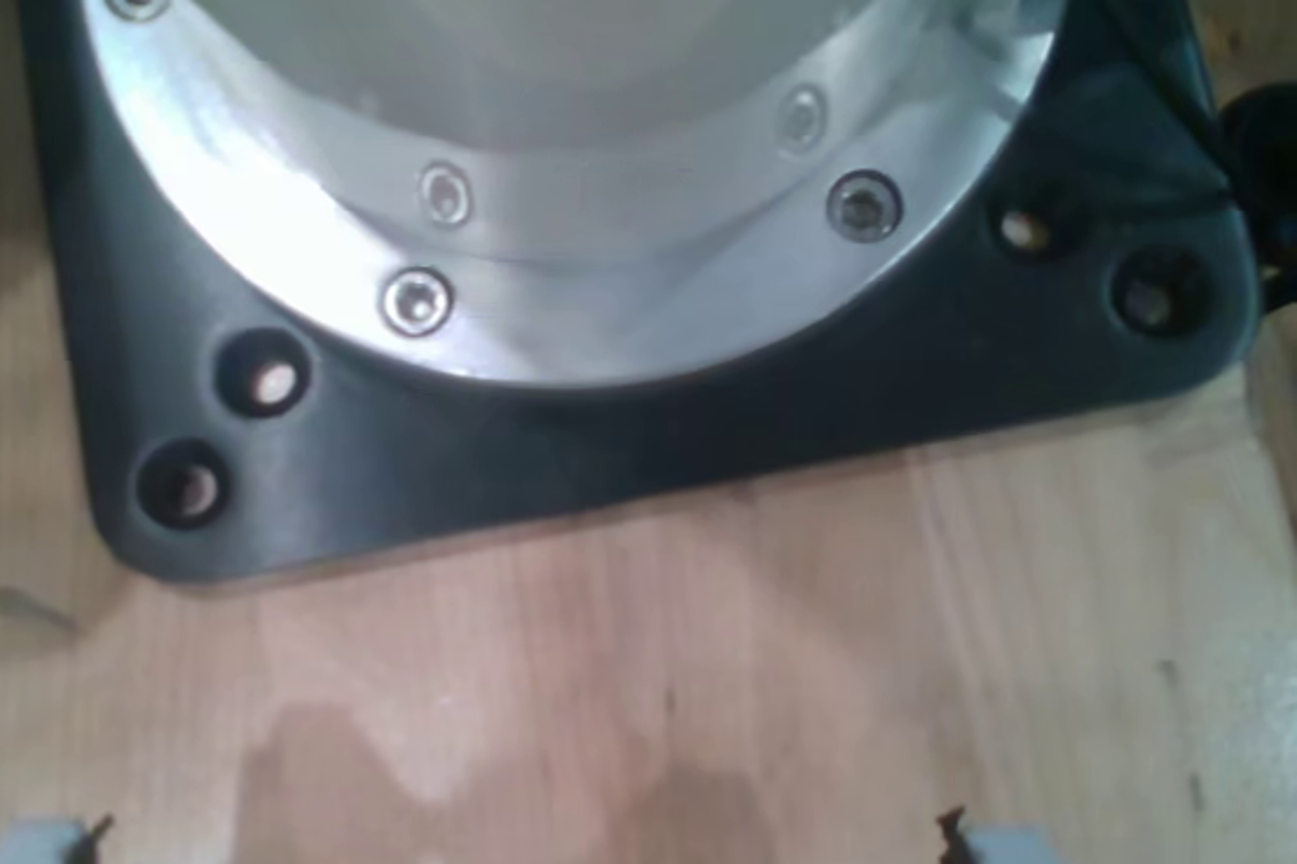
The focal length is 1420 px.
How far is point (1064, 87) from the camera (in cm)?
17.4
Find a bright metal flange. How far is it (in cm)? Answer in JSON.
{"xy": [572, 263], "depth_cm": 16.7}
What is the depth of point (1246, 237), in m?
0.17
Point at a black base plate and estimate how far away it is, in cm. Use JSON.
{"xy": [572, 450], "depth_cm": 17.6}
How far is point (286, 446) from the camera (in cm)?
17.9
